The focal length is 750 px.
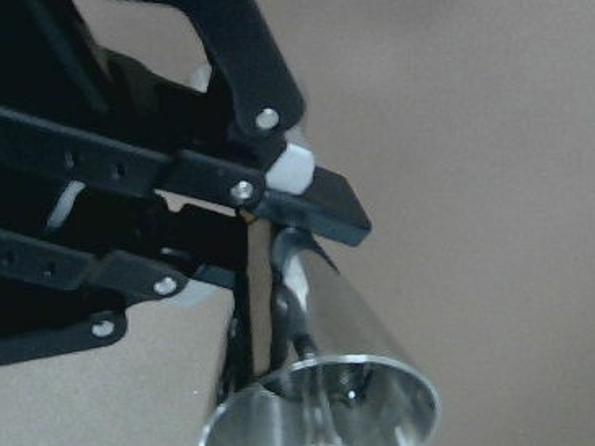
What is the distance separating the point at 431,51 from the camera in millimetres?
302

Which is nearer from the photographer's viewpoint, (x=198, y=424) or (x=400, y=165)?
(x=400, y=165)

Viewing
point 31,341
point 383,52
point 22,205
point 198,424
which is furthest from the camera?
point 198,424

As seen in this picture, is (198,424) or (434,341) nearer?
(434,341)

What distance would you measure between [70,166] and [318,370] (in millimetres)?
64

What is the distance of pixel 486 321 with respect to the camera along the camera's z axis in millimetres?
352

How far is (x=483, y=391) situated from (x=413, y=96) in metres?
0.15

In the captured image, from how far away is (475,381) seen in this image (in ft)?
1.20

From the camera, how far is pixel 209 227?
0.566ft

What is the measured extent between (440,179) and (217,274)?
0.18 meters

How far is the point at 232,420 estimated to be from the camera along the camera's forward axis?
0.15m

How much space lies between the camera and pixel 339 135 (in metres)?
0.32

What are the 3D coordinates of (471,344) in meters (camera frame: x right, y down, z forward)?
(0.082, 0.057, 0.358)

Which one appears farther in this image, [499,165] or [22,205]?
[499,165]

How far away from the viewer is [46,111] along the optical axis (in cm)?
11.8

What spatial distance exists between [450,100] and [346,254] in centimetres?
8.3

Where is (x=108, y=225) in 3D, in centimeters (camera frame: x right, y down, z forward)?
(-3.8, 0.0, 15.0)

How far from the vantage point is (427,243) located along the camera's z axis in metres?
0.34

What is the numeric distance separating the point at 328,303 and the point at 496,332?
22.5 cm

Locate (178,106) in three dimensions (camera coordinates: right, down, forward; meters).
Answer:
(-0.023, -0.022, 0.143)

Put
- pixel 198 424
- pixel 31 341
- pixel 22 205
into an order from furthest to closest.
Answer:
pixel 198 424 → pixel 31 341 → pixel 22 205

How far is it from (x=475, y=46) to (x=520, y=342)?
14.2cm

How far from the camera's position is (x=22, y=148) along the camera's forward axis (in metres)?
0.12
